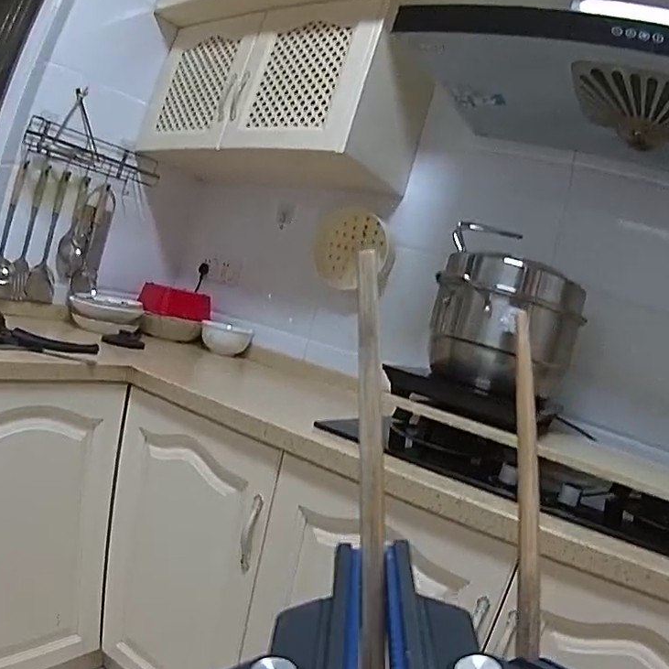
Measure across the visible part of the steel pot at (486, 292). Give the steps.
True size ≈ 27.0 cm
Opposite edges: (437, 290), (575, 339)
Size in pixels = √((575 − 437)² + (339 − 290)²) = 146 px
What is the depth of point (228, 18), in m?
1.279
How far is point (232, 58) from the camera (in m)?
1.273
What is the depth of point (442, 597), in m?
0.785
